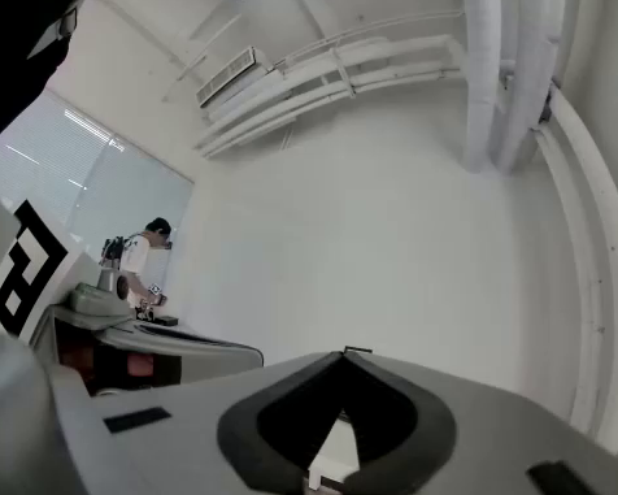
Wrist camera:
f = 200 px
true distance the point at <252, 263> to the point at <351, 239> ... 0.87 metres
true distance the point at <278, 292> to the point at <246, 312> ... 0.36 metres
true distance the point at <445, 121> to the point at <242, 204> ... 1.98 metres
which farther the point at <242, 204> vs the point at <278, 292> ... the point at <242, 204>
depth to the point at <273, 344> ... 1.25 metres
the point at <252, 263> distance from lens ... 1.63 metres
